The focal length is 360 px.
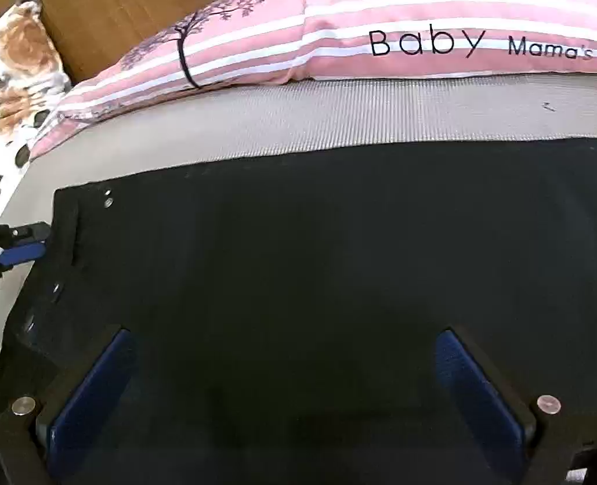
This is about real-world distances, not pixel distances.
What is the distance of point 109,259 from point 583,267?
349mm

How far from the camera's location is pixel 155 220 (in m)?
0.285

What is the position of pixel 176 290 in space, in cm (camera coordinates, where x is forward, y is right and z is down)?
(24.0, -8.6, 3.4)

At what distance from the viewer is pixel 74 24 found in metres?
0.473

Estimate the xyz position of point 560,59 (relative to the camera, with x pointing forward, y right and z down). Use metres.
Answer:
(0.203, 0.216, -0.144)

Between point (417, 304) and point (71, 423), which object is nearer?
point (71, 423)

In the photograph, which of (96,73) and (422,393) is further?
(96,73)

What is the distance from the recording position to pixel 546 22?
18.5 cm

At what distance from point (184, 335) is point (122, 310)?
0.061 meters

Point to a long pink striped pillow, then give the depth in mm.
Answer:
[433,22], 224 mm

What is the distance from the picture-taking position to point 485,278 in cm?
18.0

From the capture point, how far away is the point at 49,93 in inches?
21.36

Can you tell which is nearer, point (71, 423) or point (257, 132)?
point (71, 423)

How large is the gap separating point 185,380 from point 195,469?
5.6 centimetres

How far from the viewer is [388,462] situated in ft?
0.486

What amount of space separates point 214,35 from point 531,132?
29.5 centimetres

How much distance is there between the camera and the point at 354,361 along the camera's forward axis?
183mm

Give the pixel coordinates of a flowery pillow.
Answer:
[9,69]

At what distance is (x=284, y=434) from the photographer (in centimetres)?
17.1
